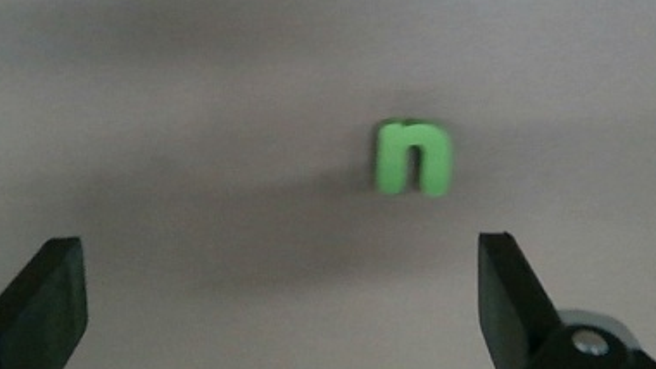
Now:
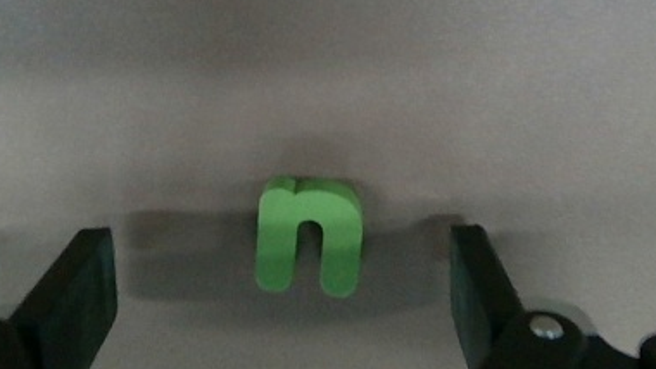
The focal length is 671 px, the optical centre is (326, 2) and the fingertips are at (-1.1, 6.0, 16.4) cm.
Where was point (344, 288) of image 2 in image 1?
[438, 189]
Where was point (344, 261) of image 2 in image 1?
[439, 171]
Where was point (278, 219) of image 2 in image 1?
[393, 143]
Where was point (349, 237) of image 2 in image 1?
[442, 156]
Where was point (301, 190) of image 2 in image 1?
[408, 125]
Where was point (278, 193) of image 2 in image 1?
[393, 127]
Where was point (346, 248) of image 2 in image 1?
[440, 163]
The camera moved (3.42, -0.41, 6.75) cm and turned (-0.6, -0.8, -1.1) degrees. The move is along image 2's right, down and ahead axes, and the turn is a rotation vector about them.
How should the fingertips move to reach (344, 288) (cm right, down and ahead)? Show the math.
In image 1: (438, 189)
Lens distortion: small
With the camera's turn undone = (438, 189) rotated by (0.6, 0.8, 1.1) degrees = (444, 184)
Disparity in y = 184 - 288 = -104 px
Pixels from centre = 184 - 2 = 182 px
Depth = (focal length * move down - pixels from centre * move ahead) / disparity = (671 * (-0.41) - 182 * 6.75) / (-104) = (-275.11 - 1228.5) / (-104) = -1503.61 / (-104) = 14.5 cm
Right of the camera = (x - centre x) * depth / focal length = (344 - 326) * 14.5 / 671 = 0.4 cm
Down from the camera = (y - centre y) * depth / focal length = (288 - 2) * 14.5 / 671 = 6.2 cm
Offset = (right, down, depth) - fingertips = (0.4, 6.2, 14.5) - (-1.1, 6.0, 16.4) = (1.5, 0.2, -1.9) cm
Between the fingers? yes
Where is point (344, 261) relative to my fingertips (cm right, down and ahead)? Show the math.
In image 1: (439, 171)
Lens distortion: small
With the camera's turn undone = (439, 171) rotated by (0.6, 0.8, 1.1) degrees = (445, 166)
Disparity in x = 445 - 344 = 101 px
Pixels from centre = 445 - 326 = 119 px
Depth = (focal length * move right - pixels from centre * move ahead) / disparity = (671 * 3.42 - 119 * 6.75) / 101 = (2294.82 - 803.25) / 101 = 1491.57 / 101 = 14.8 cm
Right of the camera = (x - centre x) * depth / focal length = (344 - 326) * 14.8 / 671 = 0.4 cm
Down from the camera = (y - centre y) * depth / focal length = (261 - 2) * 14.8 / 671 = 5.7 cm
Offset = (right, down, depth) - fingertips = (0.4, 5.7, 14.8) - (-1.1, 6.0, 16.4) = (1.5, -0.3, -1.6) cm
Between the fingers? yes
